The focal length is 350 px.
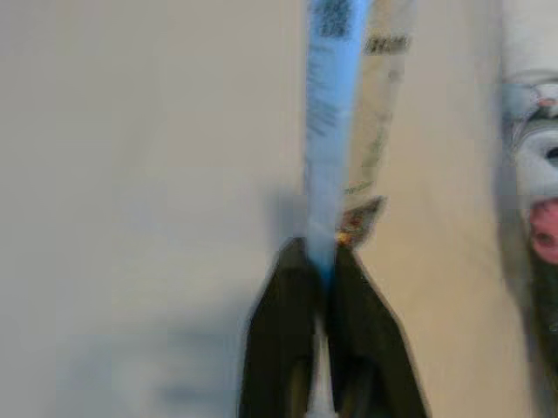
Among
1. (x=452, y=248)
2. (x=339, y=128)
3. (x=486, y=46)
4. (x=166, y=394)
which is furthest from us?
(x=486, y=46)

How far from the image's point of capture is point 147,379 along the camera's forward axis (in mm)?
141

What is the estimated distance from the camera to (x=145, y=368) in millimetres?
143

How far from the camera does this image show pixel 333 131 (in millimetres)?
71

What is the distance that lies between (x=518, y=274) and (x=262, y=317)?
0.171 m

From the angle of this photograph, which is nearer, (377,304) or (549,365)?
(377,304)

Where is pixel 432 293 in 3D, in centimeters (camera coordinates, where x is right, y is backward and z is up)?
(7.6, -17.3, -4.3)

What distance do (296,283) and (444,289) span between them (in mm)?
129

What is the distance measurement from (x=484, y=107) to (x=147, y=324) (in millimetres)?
267

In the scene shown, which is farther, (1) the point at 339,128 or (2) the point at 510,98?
(2) the point at 510,98

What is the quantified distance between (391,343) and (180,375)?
0.344 feet

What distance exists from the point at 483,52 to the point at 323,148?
11.77 inches

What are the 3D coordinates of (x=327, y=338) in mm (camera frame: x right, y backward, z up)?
(11, -80, -30)

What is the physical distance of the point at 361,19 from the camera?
2.46 inches

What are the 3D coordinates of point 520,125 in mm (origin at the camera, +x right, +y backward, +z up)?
(151, -217, 49)

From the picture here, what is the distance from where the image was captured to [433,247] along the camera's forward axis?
19.2cm

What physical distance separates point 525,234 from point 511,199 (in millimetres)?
27

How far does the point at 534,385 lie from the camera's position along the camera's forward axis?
14.7 cm

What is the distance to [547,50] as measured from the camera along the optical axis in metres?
0.265

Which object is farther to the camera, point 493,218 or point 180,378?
point 493,218

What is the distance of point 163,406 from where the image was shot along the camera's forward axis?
13.5cm

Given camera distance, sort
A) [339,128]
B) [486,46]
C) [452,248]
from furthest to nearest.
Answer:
[486,46]
[452,248]
[339,128]

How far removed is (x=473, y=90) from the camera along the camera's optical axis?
0.280 metres
